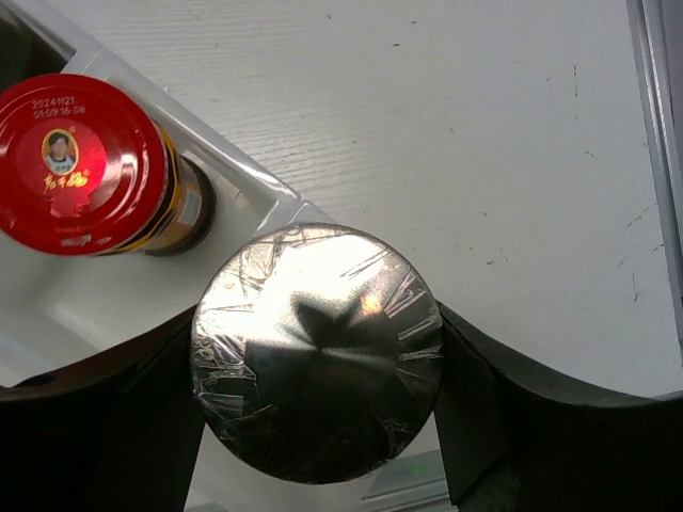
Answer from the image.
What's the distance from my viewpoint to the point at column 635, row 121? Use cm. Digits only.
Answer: 32.7
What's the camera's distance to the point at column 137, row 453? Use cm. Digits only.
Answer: 8.5
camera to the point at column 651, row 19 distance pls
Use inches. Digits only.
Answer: 13.6
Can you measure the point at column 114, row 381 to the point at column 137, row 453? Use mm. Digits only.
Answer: 19
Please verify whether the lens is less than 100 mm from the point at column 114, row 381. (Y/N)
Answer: Y
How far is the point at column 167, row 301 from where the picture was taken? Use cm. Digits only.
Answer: 28.2
